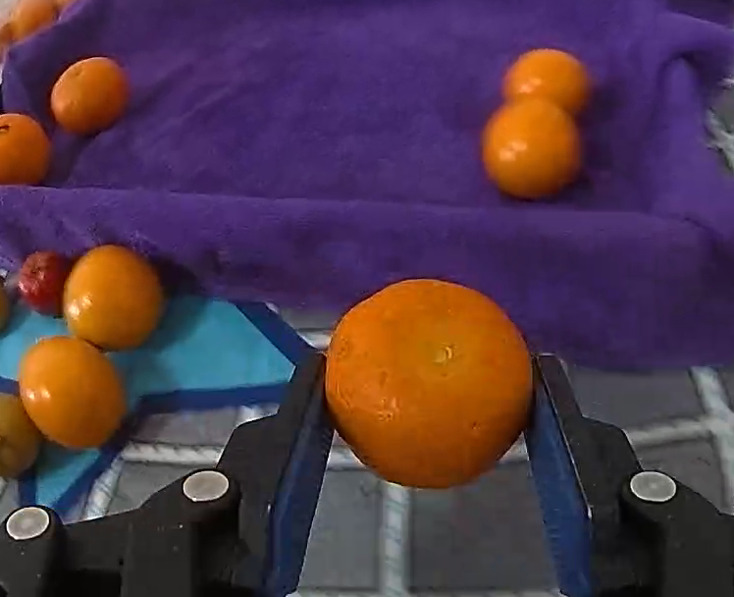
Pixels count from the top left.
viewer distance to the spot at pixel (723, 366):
15 centimetres.
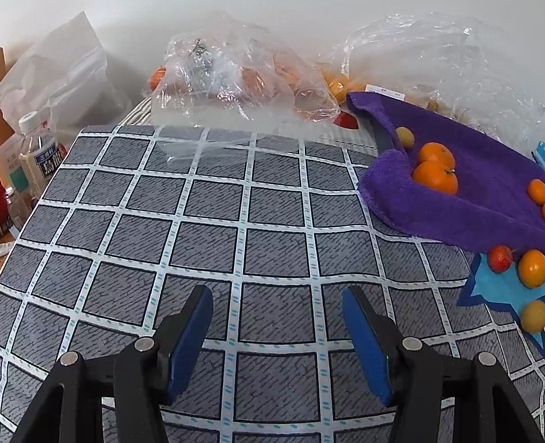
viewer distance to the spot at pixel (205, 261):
15 centimetres.
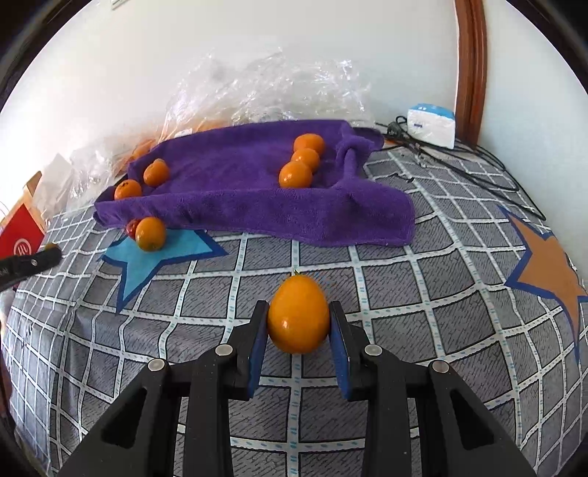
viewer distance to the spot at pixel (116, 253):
19 centimetres.
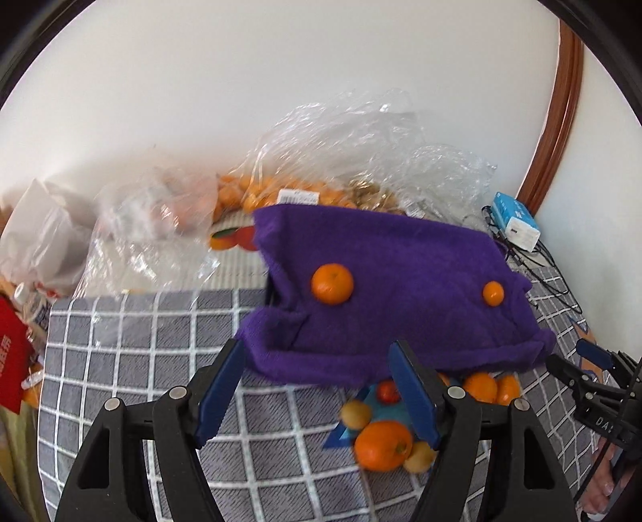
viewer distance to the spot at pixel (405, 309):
25 centimetres.
